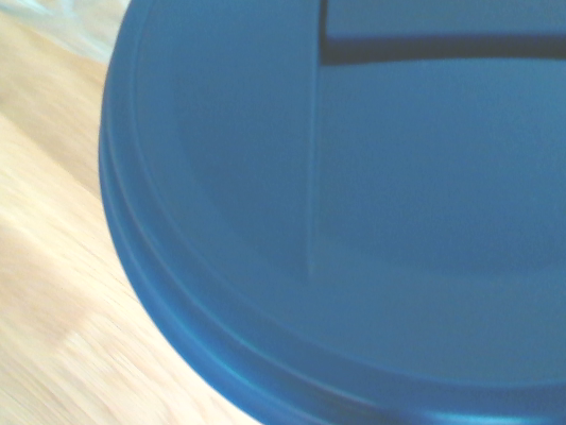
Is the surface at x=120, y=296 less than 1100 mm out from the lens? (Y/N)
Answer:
Y
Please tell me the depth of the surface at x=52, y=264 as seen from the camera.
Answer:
454 mm
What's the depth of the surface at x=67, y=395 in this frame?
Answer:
458 mm
